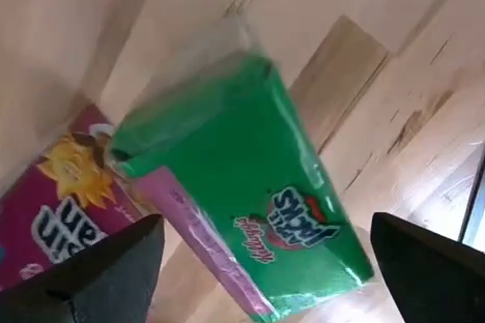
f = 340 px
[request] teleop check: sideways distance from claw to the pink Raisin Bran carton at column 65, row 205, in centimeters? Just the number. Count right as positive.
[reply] -8
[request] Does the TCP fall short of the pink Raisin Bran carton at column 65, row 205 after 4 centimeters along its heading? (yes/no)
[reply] No.
